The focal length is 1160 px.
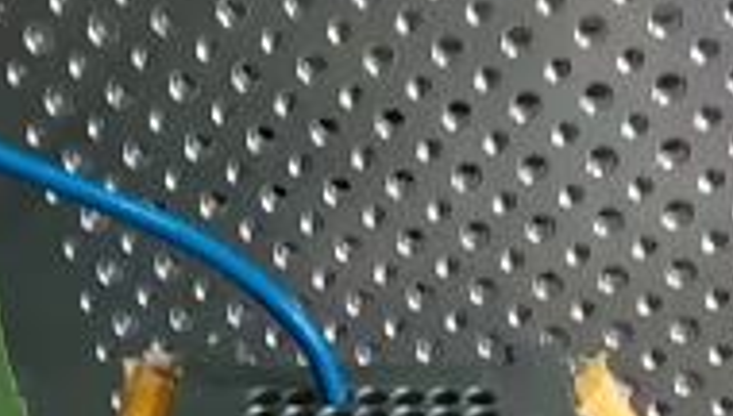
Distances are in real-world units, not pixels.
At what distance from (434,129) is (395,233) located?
0.120 ft

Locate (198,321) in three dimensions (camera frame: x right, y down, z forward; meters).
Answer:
(-0.056, 0.038, 0.383)

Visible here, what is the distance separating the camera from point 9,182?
1.215 ft

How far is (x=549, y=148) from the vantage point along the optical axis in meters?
0.344

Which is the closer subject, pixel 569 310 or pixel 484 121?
pixel 484 121

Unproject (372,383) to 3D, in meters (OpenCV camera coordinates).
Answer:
(0.001, 0.018, 0.121)

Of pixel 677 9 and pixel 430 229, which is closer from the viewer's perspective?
pixel 677 9

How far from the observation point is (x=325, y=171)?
0.355 m

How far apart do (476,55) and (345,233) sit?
0.070 meters

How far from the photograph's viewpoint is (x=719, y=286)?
356 millimetres

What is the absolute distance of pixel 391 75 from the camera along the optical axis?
339mm

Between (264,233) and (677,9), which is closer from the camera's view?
(677,9)

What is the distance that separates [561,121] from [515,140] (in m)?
0.015

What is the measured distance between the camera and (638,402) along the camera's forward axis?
0.377 metres

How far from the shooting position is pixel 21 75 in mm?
357

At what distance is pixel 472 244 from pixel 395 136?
43mm

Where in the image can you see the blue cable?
(9, 163)

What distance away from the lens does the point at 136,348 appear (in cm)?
39.0
